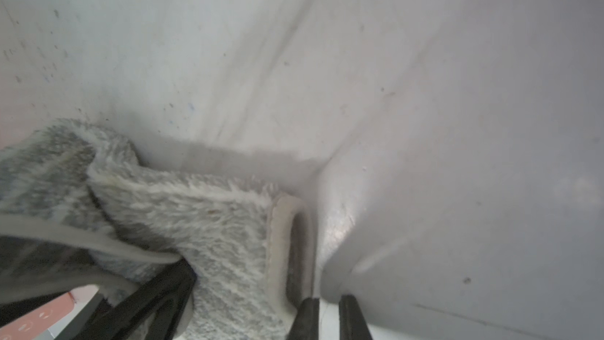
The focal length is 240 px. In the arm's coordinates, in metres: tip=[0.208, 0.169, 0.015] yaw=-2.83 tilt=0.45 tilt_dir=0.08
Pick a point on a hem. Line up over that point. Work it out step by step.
Hem: pixel (289, 284)
Where the gripper would land: (335, 303)
Error right in the picture ≈ -0.017 m
Error up in the picture ≈ 0.006 m
Picture right, in the arm's axes = (cos(yaw), sin(yaw)) = (cos(-2.83), sin(-2.83)) = (-0.952, -0.307)
Picture up, in the arm's axes = (-sin(yaw), cos(yaw)) = (0.307, -0.952)
Move = error right * picture right + error up * picture up = -0.017 * (-0.952, -0.307) + 0.006 * (0.307, -0.952) = (0.018, 0.000) m
New position = tip + move = (0.208, 0.169) + (0.018, 0.000) = (0.226, 0.169) m
Length of the move = sqrt(0.018^2 + 0.000^2) = 0.018 m
Lined up already (within 0.02 m)? 0.018 < 0.02, so yes
